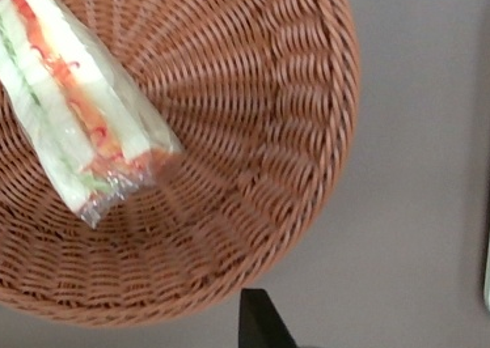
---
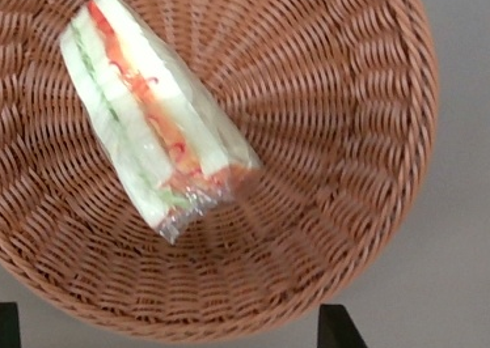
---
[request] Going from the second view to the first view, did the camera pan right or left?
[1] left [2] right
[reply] 2
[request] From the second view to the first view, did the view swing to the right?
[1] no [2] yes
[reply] 2
